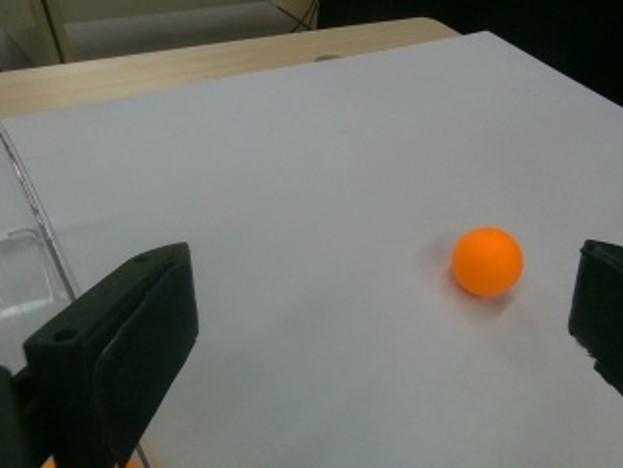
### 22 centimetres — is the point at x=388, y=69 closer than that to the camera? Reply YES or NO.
NO.

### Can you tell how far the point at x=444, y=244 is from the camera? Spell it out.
Twenty-seven centimetres.

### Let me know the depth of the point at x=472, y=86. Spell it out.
Forty-four centimetres.

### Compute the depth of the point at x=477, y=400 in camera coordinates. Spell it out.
Twenty centimetres.

